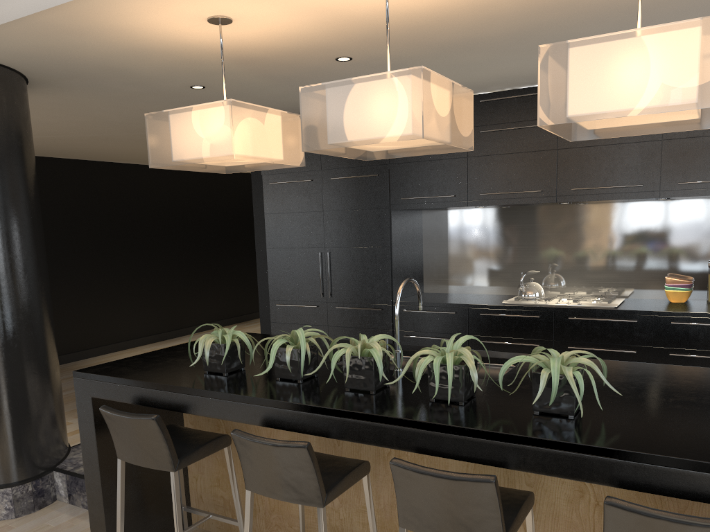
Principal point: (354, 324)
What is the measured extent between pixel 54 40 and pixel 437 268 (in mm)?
3836

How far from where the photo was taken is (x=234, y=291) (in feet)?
36.7

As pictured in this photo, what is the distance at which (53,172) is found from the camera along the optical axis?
802 centimetres

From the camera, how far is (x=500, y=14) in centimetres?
302

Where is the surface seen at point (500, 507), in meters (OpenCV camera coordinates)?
(0.46, 0.58, 1.93)

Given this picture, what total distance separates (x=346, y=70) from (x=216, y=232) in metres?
7.09

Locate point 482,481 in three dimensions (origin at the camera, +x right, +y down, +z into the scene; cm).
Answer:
(39, 48, 188)

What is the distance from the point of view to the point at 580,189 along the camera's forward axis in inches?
181

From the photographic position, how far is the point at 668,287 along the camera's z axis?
15.9 ft

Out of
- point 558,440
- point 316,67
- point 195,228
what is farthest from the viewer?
point 195,228

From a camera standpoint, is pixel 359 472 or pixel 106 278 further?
pixel 106 278

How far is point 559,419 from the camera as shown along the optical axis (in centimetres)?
206

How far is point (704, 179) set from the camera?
13.8 ft

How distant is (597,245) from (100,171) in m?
6.76

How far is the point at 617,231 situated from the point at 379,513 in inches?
138

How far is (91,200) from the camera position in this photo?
8530 millimetres

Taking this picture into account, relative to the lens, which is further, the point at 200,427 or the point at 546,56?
the point at 200,427

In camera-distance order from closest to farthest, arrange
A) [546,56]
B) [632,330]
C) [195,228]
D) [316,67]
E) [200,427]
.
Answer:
[546,56]
[200,427]
[316,67]
[632,330]
[195,228]

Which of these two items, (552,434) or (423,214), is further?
(423,214)

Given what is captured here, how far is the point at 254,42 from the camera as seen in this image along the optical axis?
11.0 ft

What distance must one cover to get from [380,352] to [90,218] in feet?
24.1

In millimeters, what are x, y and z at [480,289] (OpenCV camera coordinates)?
(1204, -339, 5856)

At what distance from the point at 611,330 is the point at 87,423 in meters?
3.70
